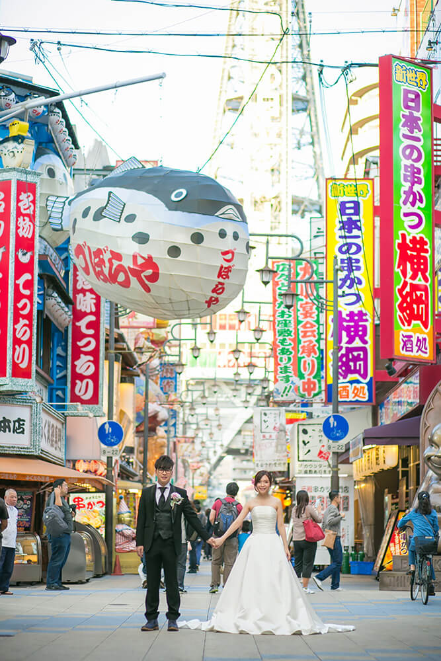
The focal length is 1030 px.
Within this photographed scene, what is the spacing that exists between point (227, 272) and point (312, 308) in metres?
25.0

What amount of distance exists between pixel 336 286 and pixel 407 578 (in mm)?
8547

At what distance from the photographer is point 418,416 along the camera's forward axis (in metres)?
23.5

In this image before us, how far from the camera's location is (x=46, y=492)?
24031 millimetres

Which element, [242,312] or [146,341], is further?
[146,341]

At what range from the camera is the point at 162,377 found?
2229 inches

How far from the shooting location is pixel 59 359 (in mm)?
26391

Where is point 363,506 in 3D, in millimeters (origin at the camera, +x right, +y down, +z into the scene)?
(4317, 5302, 30875)

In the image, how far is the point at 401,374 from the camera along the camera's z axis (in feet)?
80.5

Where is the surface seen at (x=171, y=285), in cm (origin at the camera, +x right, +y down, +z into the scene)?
(-47, -43, 995)

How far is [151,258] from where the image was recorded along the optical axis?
977 centimetres

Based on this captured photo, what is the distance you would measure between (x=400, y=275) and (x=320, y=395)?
661 inches

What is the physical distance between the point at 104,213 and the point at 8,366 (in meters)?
9.34

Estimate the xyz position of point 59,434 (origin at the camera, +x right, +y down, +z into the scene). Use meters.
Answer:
(-3.92, 2.54, 25.02)

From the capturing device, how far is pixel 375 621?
12328mm

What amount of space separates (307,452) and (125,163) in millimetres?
19797

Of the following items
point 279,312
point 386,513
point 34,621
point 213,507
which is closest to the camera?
point 34,621

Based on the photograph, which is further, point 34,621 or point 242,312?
point 242,312

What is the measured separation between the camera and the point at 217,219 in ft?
32.9

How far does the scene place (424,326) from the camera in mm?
19891

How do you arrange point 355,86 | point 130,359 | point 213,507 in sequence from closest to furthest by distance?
1. point 213,507
2. point 130,359
3. point 355,86

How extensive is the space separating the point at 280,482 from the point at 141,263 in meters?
40.5

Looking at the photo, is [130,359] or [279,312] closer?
[279,312]
